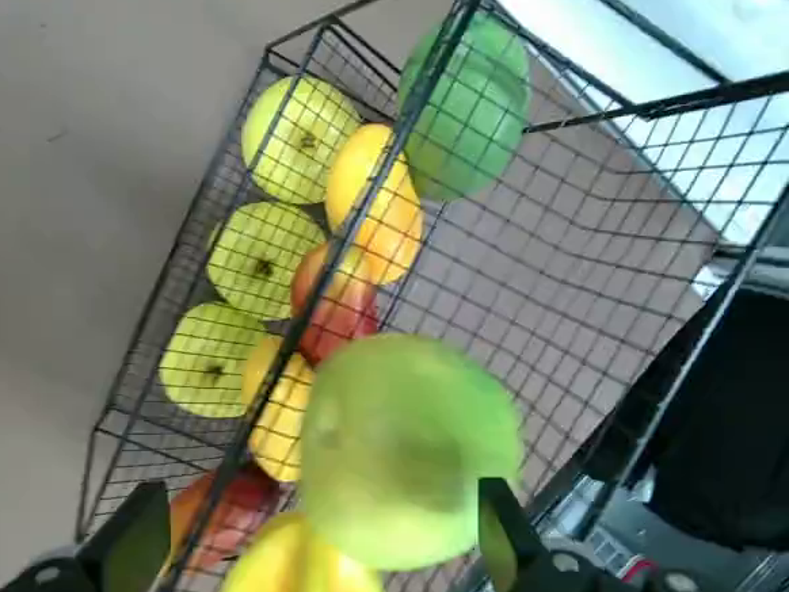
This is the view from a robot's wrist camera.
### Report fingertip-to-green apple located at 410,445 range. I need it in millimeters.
28 mm

